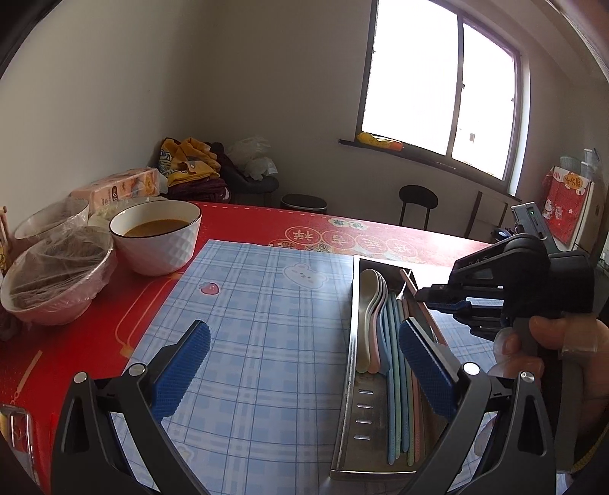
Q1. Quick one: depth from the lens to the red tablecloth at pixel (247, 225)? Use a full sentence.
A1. The distance between the lens and the red tablecloth at pixel (247, 225) is 47.6 cm.

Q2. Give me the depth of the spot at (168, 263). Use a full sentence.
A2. Seen from the camera, the spot at (168, 263) lies at a depth of 27.7 cm.

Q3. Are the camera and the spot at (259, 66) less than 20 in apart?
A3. Nope.

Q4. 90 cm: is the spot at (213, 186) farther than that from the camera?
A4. Nope.

